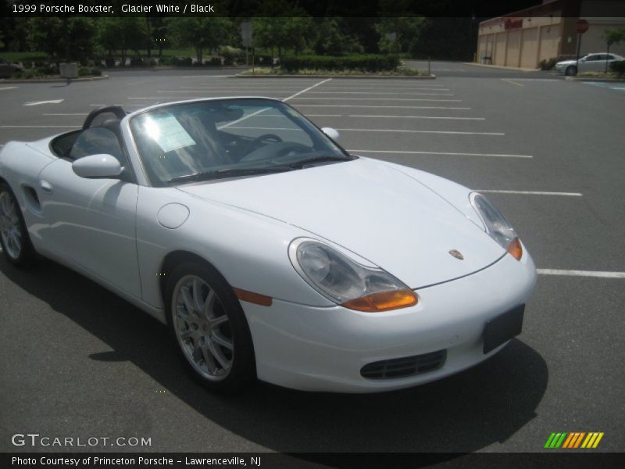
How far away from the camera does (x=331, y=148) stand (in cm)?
403

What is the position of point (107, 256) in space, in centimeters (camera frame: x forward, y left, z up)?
(343, 118, -13)

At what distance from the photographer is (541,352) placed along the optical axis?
10.8 feet

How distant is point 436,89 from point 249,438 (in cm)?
2310

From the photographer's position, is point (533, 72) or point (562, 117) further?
point (533, 72)

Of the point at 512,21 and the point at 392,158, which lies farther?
the point at 512,21

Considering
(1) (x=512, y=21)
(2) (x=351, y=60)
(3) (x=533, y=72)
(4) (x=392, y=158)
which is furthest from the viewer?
(1) (x=512, y=21)

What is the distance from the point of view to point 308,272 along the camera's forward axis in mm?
2496

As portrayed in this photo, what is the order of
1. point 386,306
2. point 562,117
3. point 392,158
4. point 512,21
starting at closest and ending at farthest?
1. point 386,306
2. point 392,158
3. point 562,117
4. point 512,21

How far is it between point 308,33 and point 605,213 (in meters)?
43.0

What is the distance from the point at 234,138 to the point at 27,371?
5.81 feet

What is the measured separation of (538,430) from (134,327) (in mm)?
2364

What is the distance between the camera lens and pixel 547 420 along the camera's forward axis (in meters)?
2.69

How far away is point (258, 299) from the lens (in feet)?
8.29

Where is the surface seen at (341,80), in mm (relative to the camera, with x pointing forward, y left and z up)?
(29109, -1392, 7492)

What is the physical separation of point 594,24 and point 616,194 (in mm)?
41277

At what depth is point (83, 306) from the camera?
3.98 meters

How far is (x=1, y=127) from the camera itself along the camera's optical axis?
1360cm

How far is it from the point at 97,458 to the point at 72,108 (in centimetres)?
1683

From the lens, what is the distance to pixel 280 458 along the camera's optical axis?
2.46 meters

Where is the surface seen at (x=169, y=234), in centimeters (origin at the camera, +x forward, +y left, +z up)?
(291, 70, 0)

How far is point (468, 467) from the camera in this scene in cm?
239

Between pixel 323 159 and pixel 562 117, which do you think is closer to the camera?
pixel 323 159
